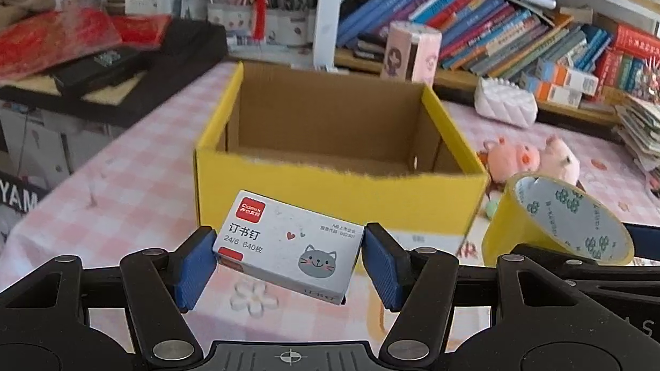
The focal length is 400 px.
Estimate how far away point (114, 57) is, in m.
0.649
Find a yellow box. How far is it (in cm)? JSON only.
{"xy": [339, 190], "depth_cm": 30.5}
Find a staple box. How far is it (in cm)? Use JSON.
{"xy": [291, 252], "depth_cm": 13.3}
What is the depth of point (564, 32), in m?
0.712
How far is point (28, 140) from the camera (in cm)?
116.8
